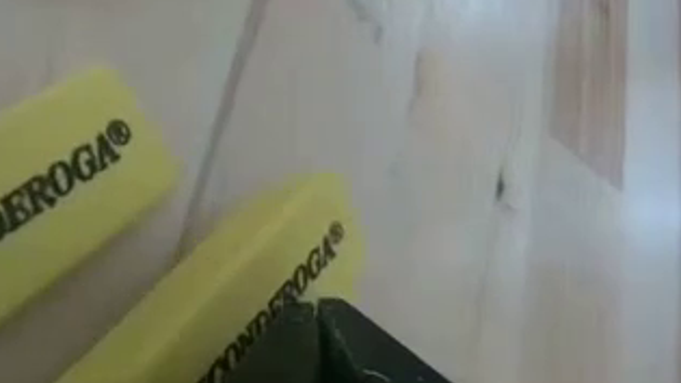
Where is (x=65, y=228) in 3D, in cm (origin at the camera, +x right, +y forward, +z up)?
(-3.5, 8.6, -0.5)

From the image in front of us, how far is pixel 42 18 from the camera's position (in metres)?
0.099

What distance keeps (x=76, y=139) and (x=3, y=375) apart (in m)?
0.032

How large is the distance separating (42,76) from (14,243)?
2.9 centimetres

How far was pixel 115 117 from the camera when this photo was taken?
0.095m

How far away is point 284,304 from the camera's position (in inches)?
4.04

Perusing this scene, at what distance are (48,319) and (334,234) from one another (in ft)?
0.160

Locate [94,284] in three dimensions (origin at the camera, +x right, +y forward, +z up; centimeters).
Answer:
(-3.6, 9.8, -1.4)

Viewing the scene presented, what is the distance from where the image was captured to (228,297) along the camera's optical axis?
0.324 feet

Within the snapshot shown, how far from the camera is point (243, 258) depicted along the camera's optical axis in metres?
0.103

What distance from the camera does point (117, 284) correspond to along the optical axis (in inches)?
4.00

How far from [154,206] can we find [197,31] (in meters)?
0.034

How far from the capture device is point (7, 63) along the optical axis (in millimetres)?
93

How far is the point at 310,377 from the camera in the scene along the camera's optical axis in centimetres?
7.8
